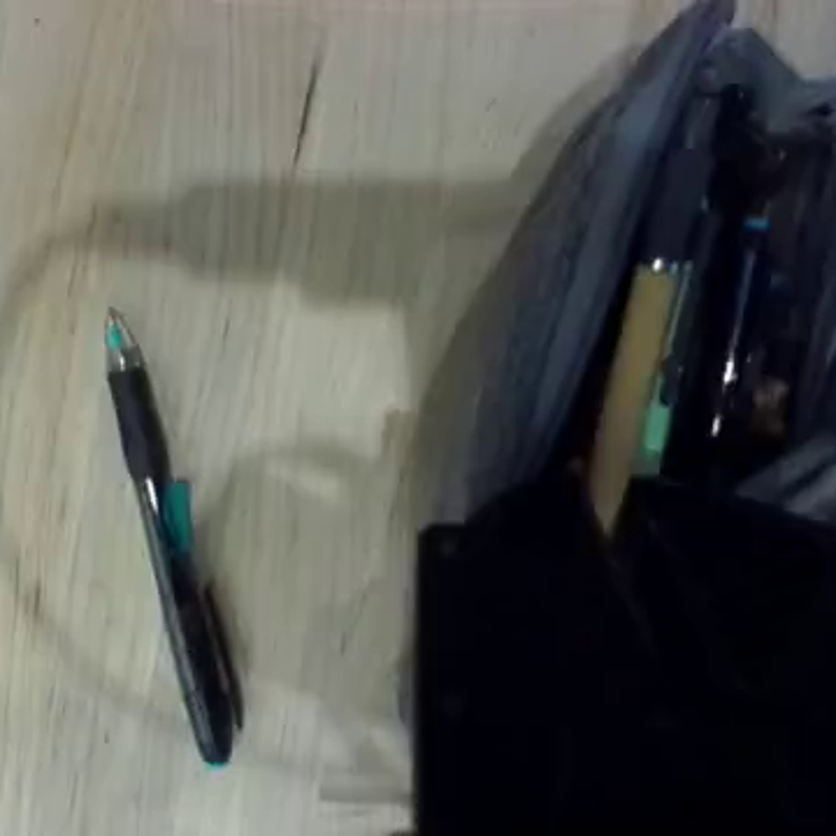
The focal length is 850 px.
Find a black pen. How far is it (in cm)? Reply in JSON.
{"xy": [198, 649], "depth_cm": 26.5}
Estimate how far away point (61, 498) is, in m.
0.267
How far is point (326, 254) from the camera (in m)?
0.261
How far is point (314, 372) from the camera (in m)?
0.265
